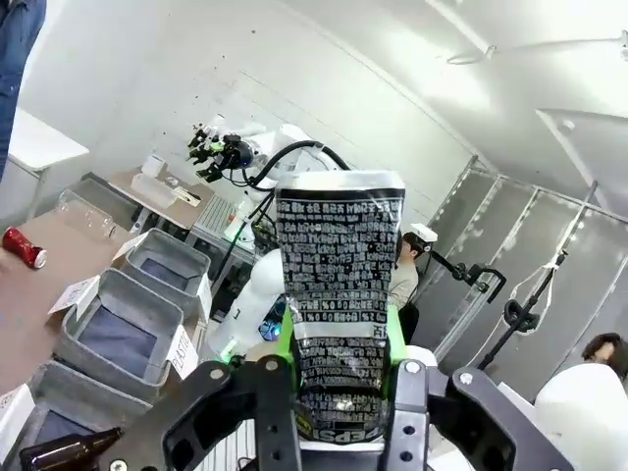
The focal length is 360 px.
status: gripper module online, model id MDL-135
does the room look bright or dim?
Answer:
the room looks bright, with pale, washed-out areas on the ceiling.
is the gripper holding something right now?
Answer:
yes, it is
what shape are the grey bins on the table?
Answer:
they're rectangular with rounded corners and open tops.
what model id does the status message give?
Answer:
the model id given is MDL-135.
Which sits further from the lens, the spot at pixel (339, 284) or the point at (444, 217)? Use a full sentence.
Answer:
Of the point at (444, 217) and the spot at pixel (339, 284), the camera is farther from the point at (444, 217).
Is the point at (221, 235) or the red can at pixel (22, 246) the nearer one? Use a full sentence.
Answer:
Of the red can at pixel (22, 246) and the point at (221, 235), the one nearer the lens is the red can at pixel (22, 246).
